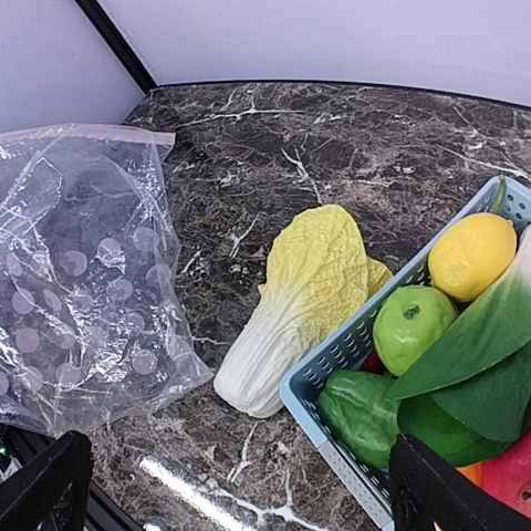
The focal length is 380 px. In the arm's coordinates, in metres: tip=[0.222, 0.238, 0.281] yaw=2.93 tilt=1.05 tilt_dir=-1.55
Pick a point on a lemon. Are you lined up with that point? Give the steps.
Lemon: at (476, 249)
Where the gripper would land, going straight down: (340, 467)
Offset right in the picture ≈ 0.130 m
Offset up in the picture ≈ 0.141 m
Picture right, in the arm's axes = (cos(yaw), sin(yaw)) = (cos(2.93), sin(2.93)) = (-0.978, 0.210)
Picture up, in the arm's axes = (-sin(yaw), cos(yaw)) = (-0.210, -0.978)
Move = offset right × picture right + offset up × picture up = 0.130 × (-0.978, 0.210) + 0.141 × (-0.210, -0.978) = (-0.157, -0.111) m
Goal = tip + move = (0.222, 0.238) + (-0.157, -0.111) = (0.065, 0.127) m
Length of the move = √((-0.157)² + (-0.111)²) = 0.192 m
Lined up (within 0.02 m)? 0.192 ≥ 0.02, so no
